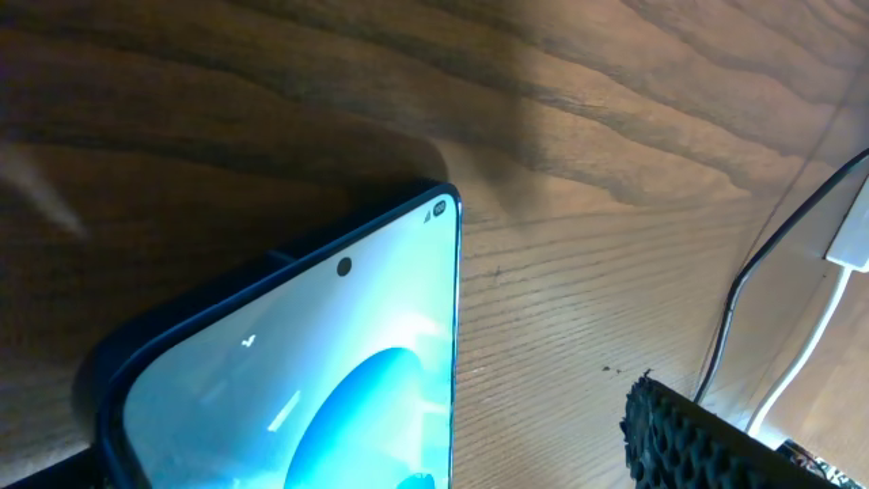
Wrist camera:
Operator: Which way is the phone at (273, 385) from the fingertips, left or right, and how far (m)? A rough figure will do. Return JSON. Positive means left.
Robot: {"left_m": 0.03}
